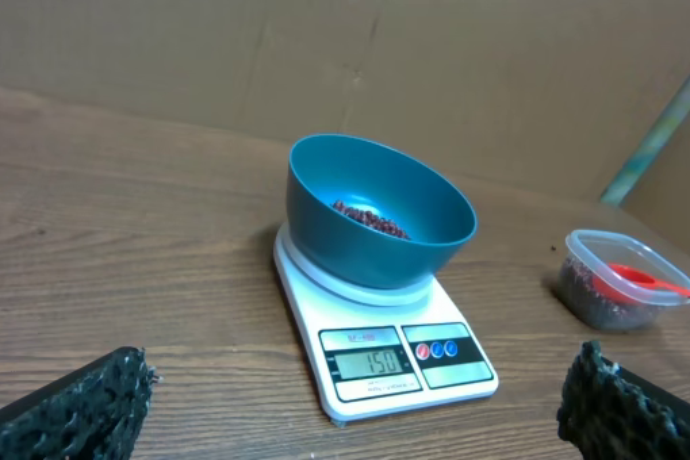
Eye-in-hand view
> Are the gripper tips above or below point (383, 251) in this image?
below
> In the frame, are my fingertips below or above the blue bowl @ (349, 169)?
below
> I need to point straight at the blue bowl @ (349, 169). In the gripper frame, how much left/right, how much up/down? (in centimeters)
1.5 centimeters left / 7.8 centimeters down
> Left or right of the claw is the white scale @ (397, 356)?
right
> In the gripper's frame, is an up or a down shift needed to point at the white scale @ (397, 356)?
down
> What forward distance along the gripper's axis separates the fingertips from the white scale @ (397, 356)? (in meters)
around 0.178 meters
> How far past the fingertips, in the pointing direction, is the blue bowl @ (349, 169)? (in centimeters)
around 34.6 centimeters
